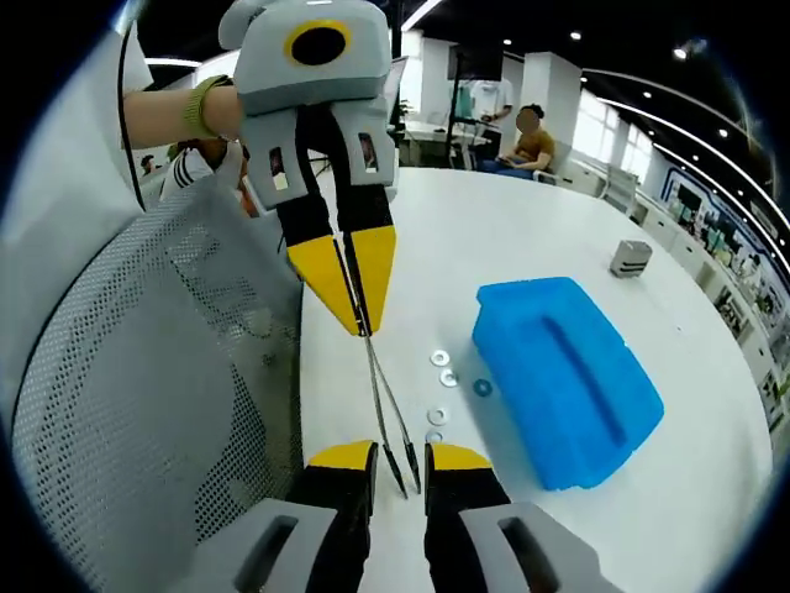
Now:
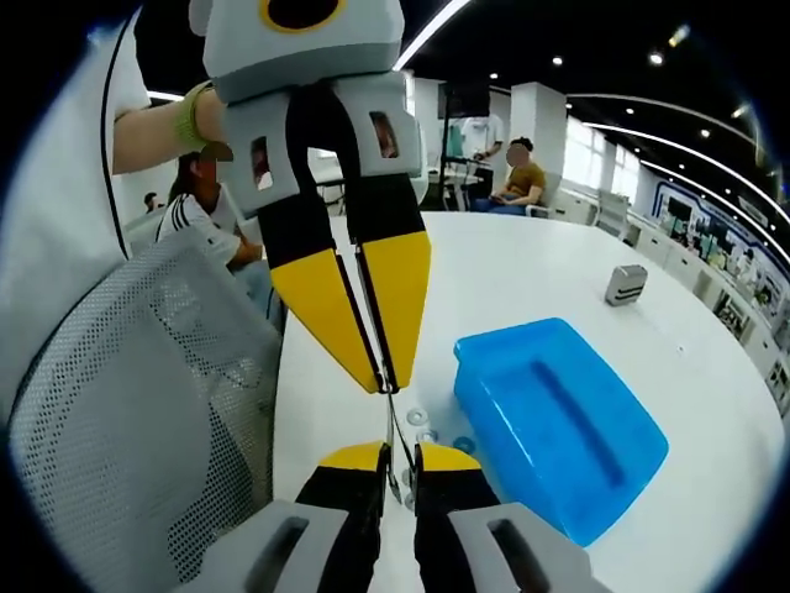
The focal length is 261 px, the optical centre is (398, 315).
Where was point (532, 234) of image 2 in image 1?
[540, 199]
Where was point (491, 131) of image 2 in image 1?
[502, 95]
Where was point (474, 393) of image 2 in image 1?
[492, 339]
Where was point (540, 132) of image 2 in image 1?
[552, 101]
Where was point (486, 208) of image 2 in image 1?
[494, 169]
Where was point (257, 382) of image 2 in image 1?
[276, 327]
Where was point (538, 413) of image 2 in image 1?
[547, 364]
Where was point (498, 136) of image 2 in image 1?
[508, 100]
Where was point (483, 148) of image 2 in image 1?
[491, 111]
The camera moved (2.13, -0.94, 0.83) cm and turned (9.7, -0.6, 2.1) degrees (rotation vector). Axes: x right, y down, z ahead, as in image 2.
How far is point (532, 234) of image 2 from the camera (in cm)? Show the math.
Match in image 1: (540, 199)
Lens distortion: too large to triangulate
Depth by eye: about 60.7 cm
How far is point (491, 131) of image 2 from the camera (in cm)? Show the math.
Match in image 1: (502, 95)
Lens distortion: too large to triangulate
Depth by eye: about 182.4 cm
